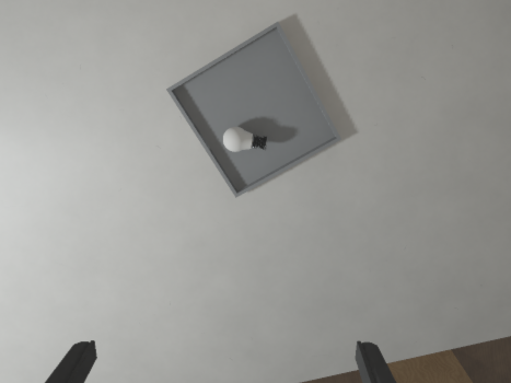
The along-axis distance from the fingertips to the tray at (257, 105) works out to twelve inches.
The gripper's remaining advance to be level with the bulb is ten inches.
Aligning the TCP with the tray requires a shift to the right.
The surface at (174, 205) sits twelve inches from the gripper's fingertips.
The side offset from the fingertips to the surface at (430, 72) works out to eight inches right.
